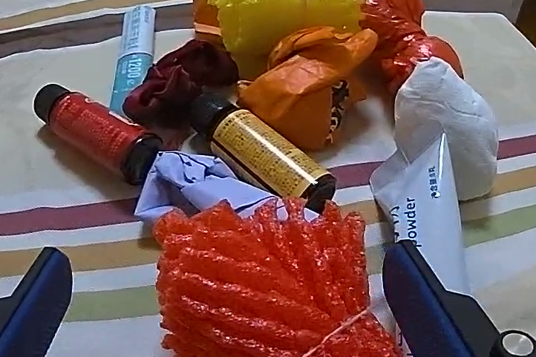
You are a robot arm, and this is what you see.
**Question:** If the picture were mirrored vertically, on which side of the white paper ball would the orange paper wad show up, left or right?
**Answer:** left

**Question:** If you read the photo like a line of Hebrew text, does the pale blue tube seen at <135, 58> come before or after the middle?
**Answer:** after

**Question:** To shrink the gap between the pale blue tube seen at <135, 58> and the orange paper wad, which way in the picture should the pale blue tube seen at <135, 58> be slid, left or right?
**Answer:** right

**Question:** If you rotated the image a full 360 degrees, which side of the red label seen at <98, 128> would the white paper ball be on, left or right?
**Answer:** right

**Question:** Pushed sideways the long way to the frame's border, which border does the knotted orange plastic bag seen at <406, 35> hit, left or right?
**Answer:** left

